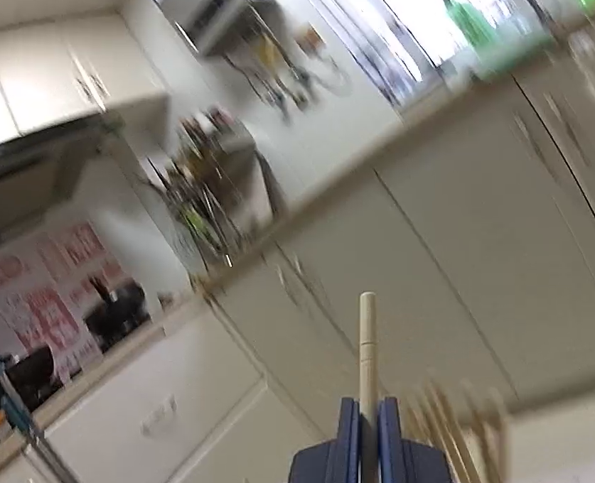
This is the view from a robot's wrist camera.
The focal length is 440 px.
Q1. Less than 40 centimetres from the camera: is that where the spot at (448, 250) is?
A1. no

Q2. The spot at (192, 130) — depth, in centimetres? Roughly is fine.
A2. 187

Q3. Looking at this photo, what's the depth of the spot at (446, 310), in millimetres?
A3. 1007

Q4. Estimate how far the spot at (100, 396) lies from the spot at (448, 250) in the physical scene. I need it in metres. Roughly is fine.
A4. 0.98

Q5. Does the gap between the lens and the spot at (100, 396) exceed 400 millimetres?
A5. yes

